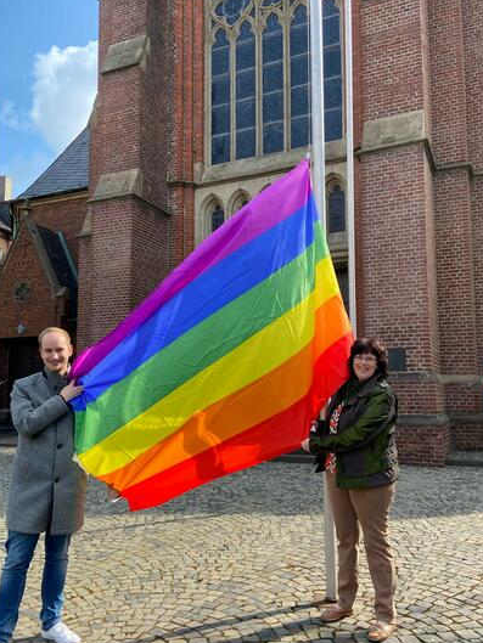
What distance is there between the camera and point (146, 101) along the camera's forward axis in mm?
13520

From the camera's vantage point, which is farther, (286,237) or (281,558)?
(281,558)

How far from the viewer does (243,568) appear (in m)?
4.57

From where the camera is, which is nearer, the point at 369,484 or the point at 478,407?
the point at 369,484

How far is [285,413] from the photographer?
350cm

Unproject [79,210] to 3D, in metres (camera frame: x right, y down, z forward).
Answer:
(-5.66, -3.86, 20.15)

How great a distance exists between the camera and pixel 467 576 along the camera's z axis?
4360mm

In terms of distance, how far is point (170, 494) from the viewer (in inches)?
131

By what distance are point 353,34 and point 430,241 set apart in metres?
5.31

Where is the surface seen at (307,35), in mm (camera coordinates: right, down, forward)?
(1550, -6770, 13961)

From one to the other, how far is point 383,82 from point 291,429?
9500 mm

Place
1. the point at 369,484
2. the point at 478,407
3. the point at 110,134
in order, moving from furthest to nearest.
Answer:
the point at 110,134, the point at 478,407, the point at 369,484

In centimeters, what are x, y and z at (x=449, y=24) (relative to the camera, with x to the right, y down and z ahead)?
(429, -612, 1227)

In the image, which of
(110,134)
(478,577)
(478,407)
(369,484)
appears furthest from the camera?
(110,134)

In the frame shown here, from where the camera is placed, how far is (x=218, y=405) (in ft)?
11.4

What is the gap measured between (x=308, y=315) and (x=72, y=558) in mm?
3040

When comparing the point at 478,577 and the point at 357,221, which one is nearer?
the point at 478,577

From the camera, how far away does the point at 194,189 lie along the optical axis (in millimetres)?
14279

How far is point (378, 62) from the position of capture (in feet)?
36.8

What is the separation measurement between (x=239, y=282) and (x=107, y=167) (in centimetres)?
1075

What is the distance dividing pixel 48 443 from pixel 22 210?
1956 centimetres

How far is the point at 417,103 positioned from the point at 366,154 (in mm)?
1256

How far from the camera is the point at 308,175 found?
12.3 feet
